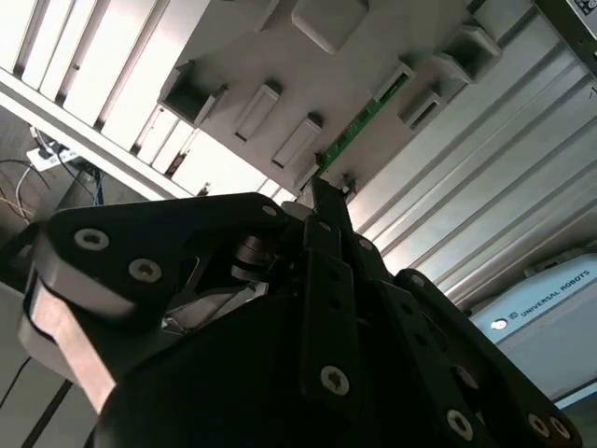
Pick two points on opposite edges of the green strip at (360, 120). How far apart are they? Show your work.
Real span ≈ 10.8 cm
Opposite edges: (319, 167), (404, 73)
Apparent span = sqrt((404 - 319)^2 + (167 - 73)^2) = 127 px
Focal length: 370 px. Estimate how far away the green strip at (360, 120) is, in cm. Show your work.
Depth = focal length * real span / apparent span = 370 * 10.8 / 127 = 31.5 cm
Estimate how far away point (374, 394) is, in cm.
7.6
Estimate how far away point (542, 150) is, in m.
0.351
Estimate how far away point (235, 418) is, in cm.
5.9
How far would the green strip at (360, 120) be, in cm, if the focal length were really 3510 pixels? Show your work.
Depth = focal length * real span / apparent span = 3510 * 10.8 / 127 = 298.5 cm
